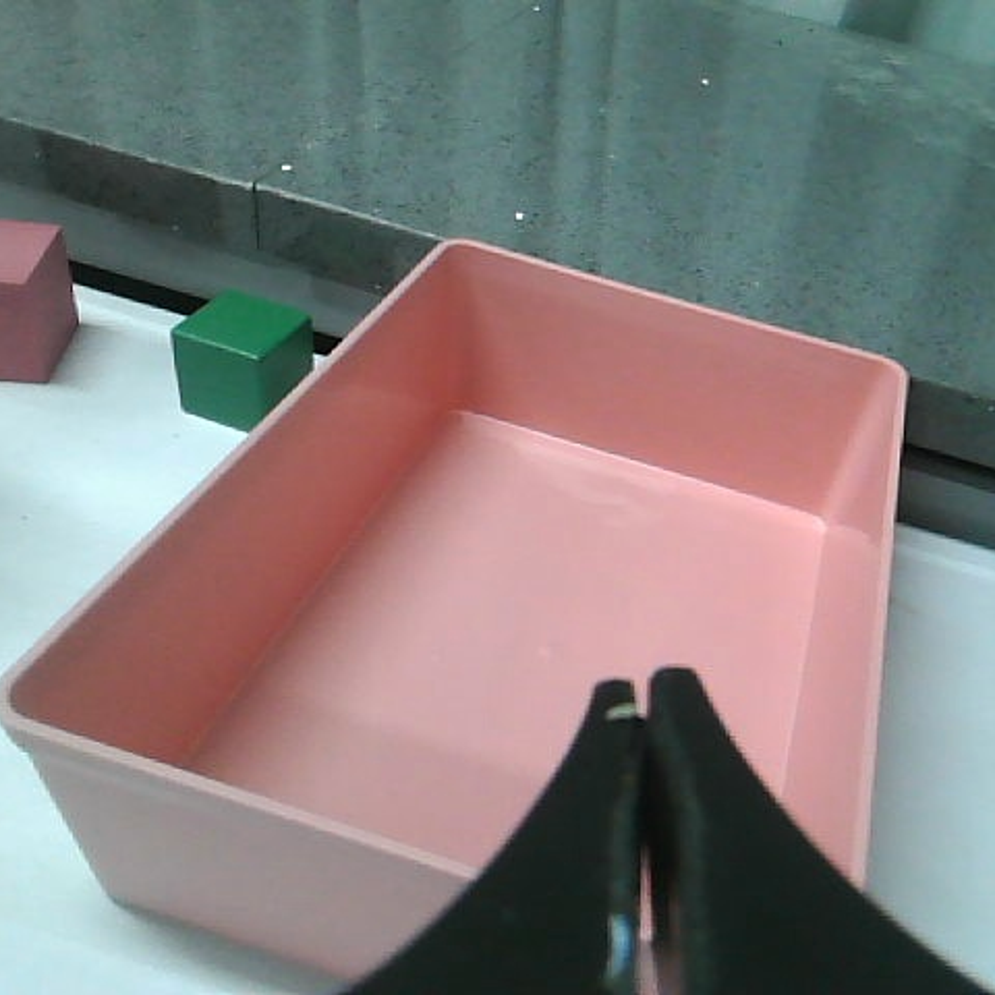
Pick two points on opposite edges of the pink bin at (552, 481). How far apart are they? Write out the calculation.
True size ≈ 24.7 cm
Opposite edges: (102, 583), (881, 650)
Apparent size = √((881 - 102)² + (650 - 583)²) = 782 px
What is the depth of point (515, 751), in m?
0.403
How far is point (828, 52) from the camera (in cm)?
91.6
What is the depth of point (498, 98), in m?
0.691
